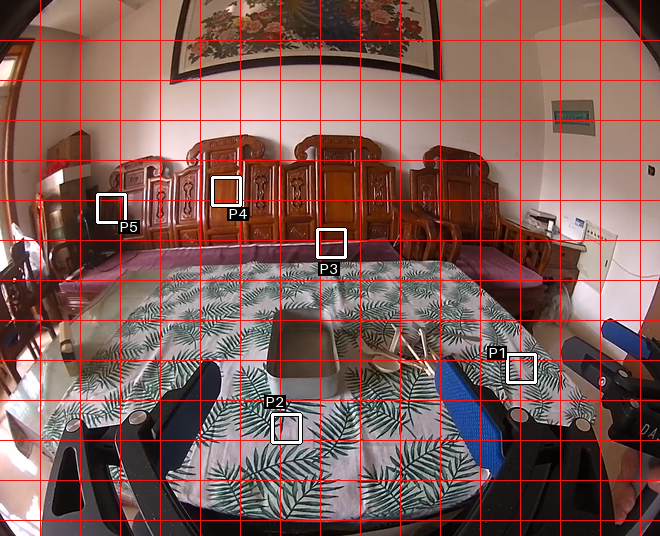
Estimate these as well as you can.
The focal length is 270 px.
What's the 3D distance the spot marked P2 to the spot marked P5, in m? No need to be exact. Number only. 2.0
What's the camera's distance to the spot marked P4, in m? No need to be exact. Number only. 1.5
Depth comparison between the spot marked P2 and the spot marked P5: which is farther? spot marked P5
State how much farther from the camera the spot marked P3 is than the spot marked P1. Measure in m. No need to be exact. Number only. 1.1
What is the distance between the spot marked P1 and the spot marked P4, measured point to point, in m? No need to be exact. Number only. 1.6
